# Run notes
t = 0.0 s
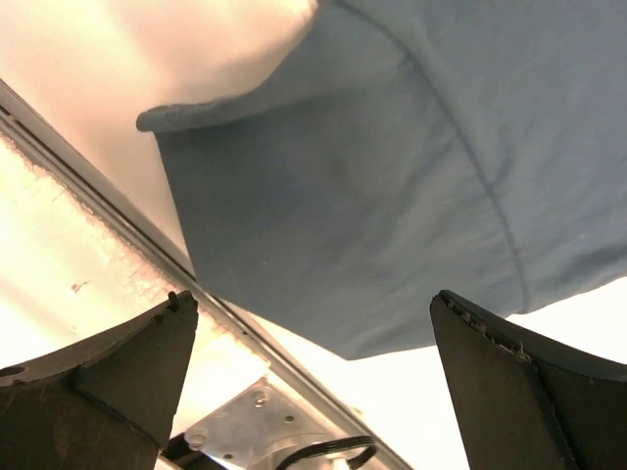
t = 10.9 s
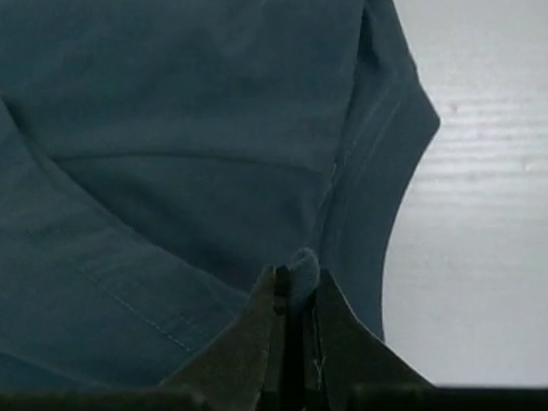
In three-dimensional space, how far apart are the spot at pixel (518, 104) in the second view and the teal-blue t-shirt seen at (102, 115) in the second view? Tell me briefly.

Looks like 0.17 m.

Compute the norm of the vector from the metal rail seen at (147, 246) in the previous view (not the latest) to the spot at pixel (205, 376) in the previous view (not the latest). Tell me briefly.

Close to 0.09 m.

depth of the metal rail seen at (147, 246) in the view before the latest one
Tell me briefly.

It's roughly 0.22 m from the lens.

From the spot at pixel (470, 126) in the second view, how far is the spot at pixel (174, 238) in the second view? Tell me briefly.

Roughly 0.13 m.

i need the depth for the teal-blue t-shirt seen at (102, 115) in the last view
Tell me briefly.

Maybe 0.25 m.

